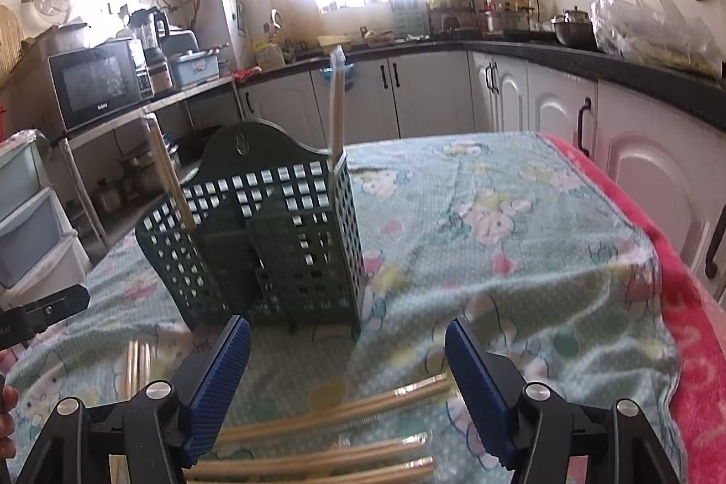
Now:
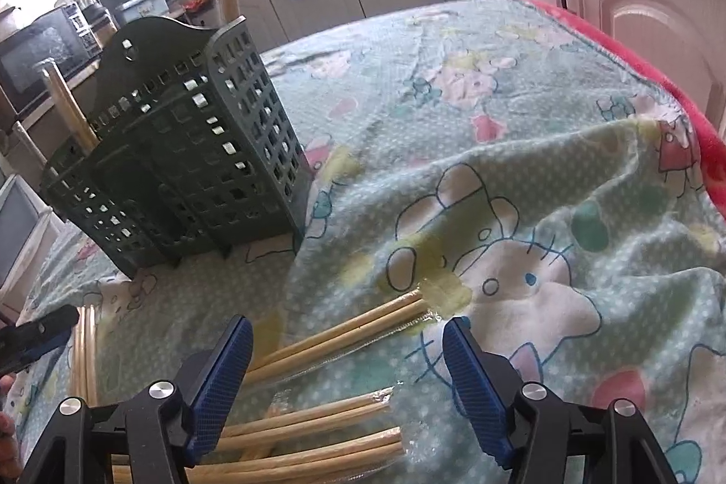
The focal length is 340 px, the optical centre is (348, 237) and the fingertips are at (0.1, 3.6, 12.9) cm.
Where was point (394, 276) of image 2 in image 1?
[429, 365]
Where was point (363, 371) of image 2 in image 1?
[404, 424]
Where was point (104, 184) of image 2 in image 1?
[205, 252]
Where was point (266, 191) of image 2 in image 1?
[343, 291]
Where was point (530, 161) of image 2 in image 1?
[531, 294]
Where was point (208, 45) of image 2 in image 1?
[330, 178]
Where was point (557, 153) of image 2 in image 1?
[550, 290]
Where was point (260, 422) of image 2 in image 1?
[324, 453]
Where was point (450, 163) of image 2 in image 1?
[475, 290]
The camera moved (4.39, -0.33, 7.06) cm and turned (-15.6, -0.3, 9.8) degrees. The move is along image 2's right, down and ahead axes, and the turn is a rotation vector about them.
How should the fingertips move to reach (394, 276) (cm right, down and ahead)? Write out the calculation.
Same point in image 1: (429, 365)
Lens distortion: too large to triangulate
Depth ~ 15.7 cm
Right of the camera = (x - centre x) * depth / focal length = (394 - 348) * 15.7 / 340 = 2.1 cm
Down from the camera = (y - centre y) * depth / focal length = (276 - 237) * 15.7 / 340 = 1.8 cm
From the fingertips = (right, down, depth) - fingertips = (2.1, 1.8, 15.7) - (0.1, 3.6, 12.9) = (2.0, -1.8, 2.8) cm
Between the fingers? no
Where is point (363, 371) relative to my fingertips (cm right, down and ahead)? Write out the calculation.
Same point in image 1: (404, 424)
Lens distortion: too large to triangulate
Depth ~ 13.5 cm
Right of the camera ~ 0.6 cm
Down from the camera ~ 5.6 cm
From the fingertips = (right, down, depth) - fingertips = (0.6, 5.6, 13.5) - (0.1, 3.6, 12.9) = (0.5, 2.0, 0.6) cm
Between the fingers? no
